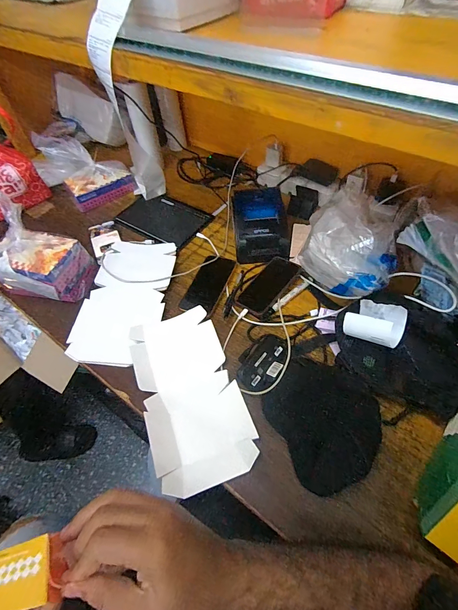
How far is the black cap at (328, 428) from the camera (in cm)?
52.3
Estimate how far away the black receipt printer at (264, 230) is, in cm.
77.5
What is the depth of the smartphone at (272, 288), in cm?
69.5
